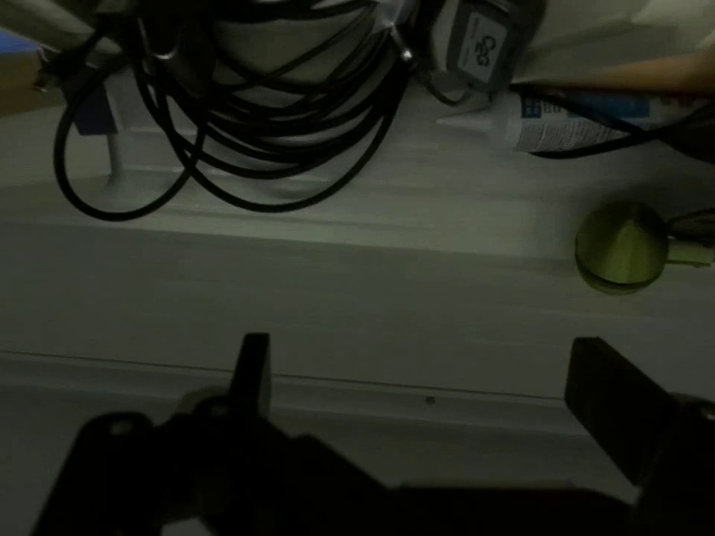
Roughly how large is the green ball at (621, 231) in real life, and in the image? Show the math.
True span ≈ 6.3 cm
Edges: (621, 200), (621, 290)
Apparent span = 290 − 200 = 90 px
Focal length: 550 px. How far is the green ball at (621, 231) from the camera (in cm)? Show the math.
Distance = focal length × true span ÷ apparent span = 550 × 6.3 ÷ 90 = 38.5 cm
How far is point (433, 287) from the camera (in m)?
0.431
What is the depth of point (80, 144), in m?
0.412
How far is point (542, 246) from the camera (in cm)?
41.5
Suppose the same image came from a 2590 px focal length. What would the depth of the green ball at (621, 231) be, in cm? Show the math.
Distance = focal length × true span ÷ apparent span = 2590 × 6.3 ÷ 90 = 181.3 cm
